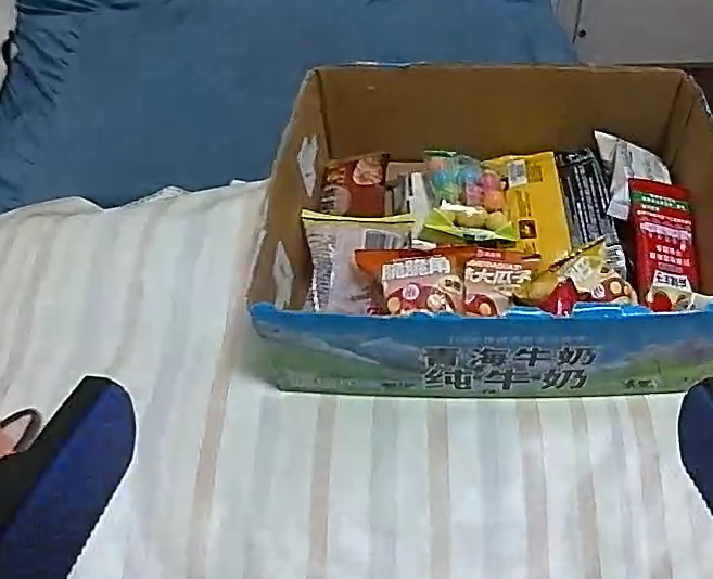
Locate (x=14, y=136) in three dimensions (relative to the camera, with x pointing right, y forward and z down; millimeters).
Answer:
(-703, 1213, -287)

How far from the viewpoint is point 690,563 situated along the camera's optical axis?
348mm

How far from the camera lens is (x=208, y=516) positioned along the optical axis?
1.299 feet

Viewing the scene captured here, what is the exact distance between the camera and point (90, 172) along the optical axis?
1.13m

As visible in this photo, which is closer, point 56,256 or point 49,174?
point 56,256

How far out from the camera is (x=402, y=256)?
0.43m

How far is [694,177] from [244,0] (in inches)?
47.52

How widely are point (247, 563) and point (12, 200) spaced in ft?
3.17

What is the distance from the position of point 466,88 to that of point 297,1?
97.6 centimetres

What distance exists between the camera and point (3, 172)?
3.770 feet

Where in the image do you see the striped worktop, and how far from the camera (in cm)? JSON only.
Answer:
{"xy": [399, 480], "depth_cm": 40.4}

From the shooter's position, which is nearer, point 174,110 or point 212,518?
point 212,518

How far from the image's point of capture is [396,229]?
478 millimetres

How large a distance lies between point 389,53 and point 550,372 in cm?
91.2

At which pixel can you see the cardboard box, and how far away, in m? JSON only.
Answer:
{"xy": [508, 367], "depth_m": 0.393}

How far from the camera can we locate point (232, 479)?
0.41 meters

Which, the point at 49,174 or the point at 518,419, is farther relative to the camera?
the point at 49,174

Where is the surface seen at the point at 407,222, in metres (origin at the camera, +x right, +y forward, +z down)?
(0.037, 0.486, -0.048)

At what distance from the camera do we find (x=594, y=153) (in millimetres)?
516
